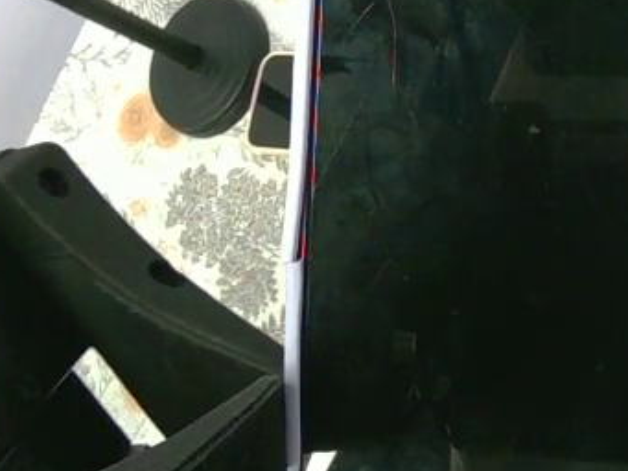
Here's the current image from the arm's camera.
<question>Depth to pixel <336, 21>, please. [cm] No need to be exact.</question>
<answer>13 centimeters</answer>
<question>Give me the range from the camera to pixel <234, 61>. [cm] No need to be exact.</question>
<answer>63 centimeters</answer>
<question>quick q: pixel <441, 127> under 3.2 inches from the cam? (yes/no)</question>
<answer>no</answer>
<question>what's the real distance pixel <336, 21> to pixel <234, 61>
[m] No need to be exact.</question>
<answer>0.52 meters</answer>
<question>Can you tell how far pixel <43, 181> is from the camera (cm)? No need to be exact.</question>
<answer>21 centimeters</answer>
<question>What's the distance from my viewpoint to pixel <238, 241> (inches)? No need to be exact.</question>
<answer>24 inches</answer>
